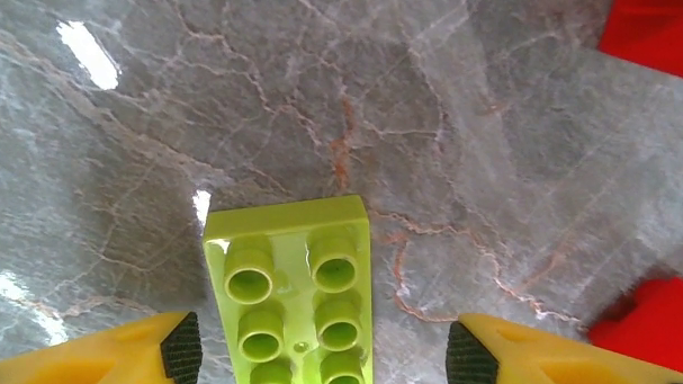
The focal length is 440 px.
> What lateral offset do the fingertips have to make up to be aligned with the lime brick @ 295,315?
For the lime brick @ 295,315: 6 mm left.
